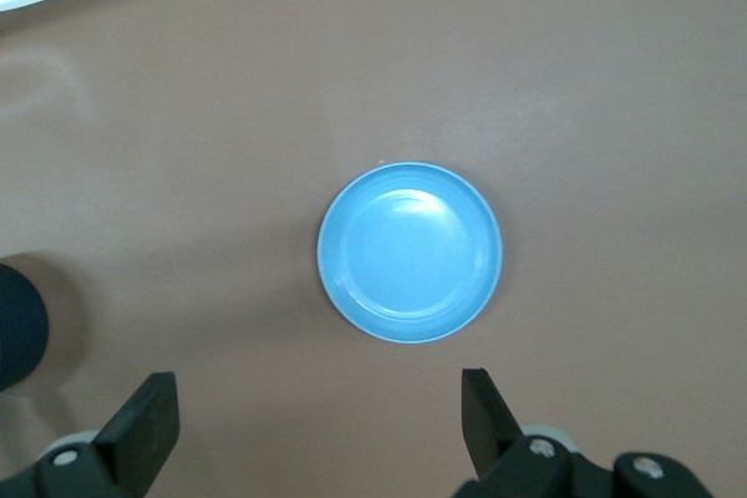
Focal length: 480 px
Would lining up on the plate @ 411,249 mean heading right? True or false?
True.

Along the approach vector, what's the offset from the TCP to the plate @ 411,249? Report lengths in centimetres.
36.8 centimetres.

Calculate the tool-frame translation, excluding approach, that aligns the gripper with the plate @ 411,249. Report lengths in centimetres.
8.0 centimetres to the right, 3.5 centimetres down.

